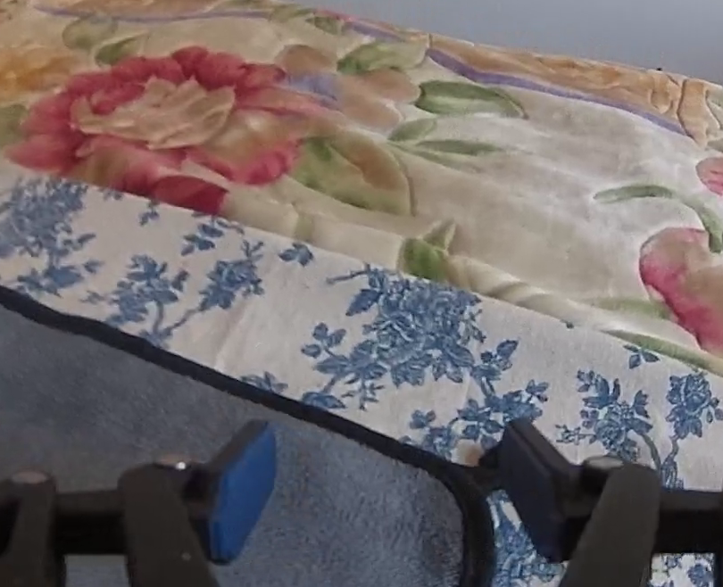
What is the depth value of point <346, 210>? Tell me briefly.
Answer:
About 42.2 centimetres.
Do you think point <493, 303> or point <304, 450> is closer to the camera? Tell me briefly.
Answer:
Point <304, 450>, I think.
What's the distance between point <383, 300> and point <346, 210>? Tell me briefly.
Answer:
approx 12.8 centimetres
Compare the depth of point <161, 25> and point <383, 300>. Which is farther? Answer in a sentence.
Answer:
The more distant is point <161, 25>.
